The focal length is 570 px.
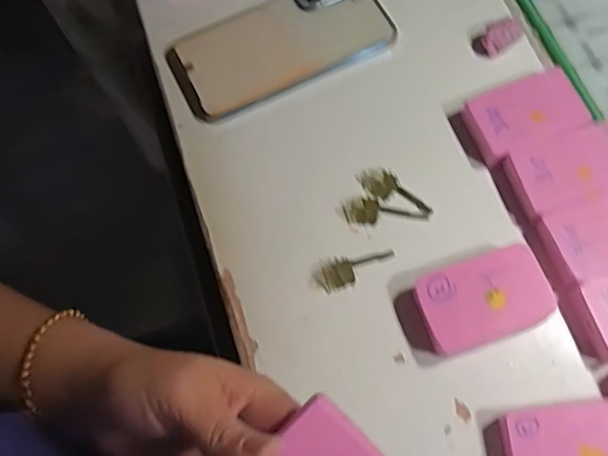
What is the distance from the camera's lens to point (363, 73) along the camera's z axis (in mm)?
399

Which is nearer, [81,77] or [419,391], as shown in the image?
[419,391]

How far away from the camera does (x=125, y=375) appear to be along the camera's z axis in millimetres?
266

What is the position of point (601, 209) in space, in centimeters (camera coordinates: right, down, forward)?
(17.6, -1.1, 32.5)

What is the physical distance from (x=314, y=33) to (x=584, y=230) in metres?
0.23

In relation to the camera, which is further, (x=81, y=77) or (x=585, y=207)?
(x=81, y=77)

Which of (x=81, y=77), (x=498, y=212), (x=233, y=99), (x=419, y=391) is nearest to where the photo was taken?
(x=419, y=391)

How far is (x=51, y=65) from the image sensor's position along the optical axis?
4.140 ft

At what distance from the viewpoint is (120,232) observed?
1218 mm

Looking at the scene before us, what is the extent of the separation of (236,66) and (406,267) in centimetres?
18.3

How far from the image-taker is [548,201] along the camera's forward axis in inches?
13.04

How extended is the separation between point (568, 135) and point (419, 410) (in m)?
0.19

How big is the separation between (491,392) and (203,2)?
0.34m

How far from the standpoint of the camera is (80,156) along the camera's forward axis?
1341 millimetres

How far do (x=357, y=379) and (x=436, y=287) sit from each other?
70 mm

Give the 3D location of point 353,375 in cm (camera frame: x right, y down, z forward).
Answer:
(2.9, 8.5, 33.1)

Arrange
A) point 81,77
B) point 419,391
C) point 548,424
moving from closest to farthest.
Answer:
point 548,424 → point 419,391 → point 81,77

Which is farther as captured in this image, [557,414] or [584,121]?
[584,121]

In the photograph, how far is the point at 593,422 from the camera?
28.5cm

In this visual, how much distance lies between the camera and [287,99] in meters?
0.40

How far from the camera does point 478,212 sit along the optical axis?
13.97 inches

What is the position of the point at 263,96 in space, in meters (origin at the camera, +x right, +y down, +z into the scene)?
(-0.026, -0.089, 0.396)

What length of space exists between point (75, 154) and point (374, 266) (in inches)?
45.23
